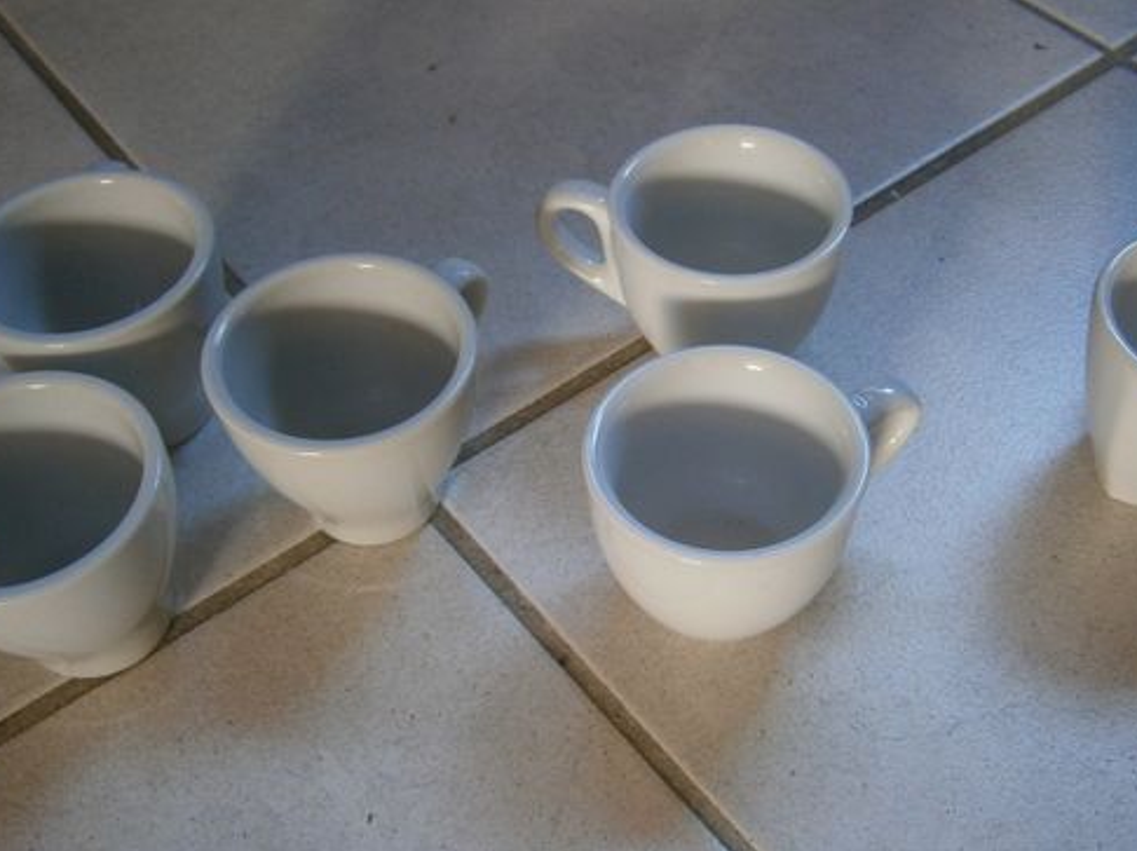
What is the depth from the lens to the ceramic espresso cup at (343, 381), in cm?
32.5
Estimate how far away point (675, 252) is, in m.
0.324
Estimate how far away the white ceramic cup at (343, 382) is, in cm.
32.5
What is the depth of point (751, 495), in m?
0.276
